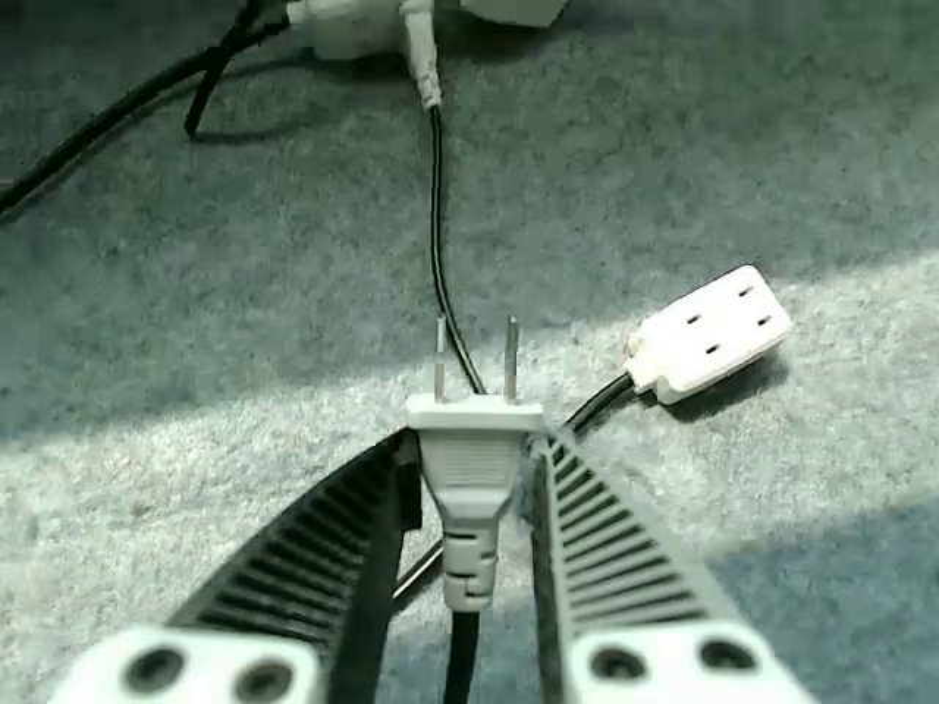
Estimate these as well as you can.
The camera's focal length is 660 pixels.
For my lab report, what is the width of the white three-way outlet socket at pixel (709, 333)? (Unit: inches) Answer in JSON.
=> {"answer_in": 1.2}
I want to know how far the white three-way outlet socket at pixel (709, 333) is from the white two-prong plug at pixel (471, 449). (Unit: inches) Answer in JSON.
=> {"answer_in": 5.5}
how long is the white three-way outlet socket at pixel (709, 333)
(Unit: inches) Answer in JSON.
=> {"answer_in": 2.3}
Which is the closer of the two, the white three-way outlet socket at pixel (709, 333) or the white two-prong plug at pixel (471, 449)? Answer in JSON.
=> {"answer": "white two-prong plug"}
